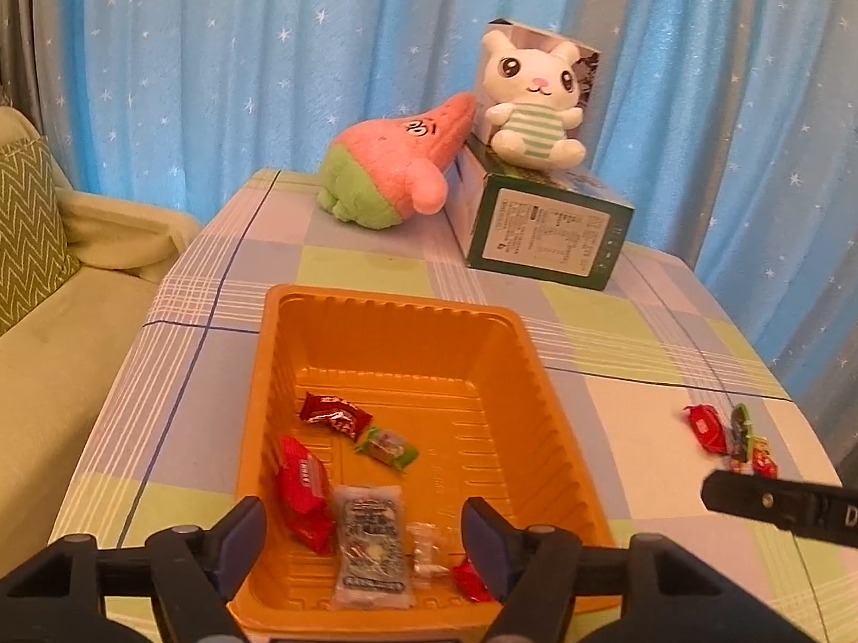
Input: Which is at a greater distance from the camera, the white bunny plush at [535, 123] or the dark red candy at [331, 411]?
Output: Looks like the white bunny plush.
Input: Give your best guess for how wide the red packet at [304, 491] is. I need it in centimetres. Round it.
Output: I'd put it at 3 cm.
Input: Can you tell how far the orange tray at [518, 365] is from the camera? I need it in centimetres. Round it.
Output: 38 cm or so.
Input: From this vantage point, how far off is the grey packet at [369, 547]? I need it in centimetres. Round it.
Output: Roughly 28 cm.
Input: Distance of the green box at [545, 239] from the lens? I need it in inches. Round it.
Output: Depth: 22 in.
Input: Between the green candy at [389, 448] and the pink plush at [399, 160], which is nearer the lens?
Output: That would be the green candy.
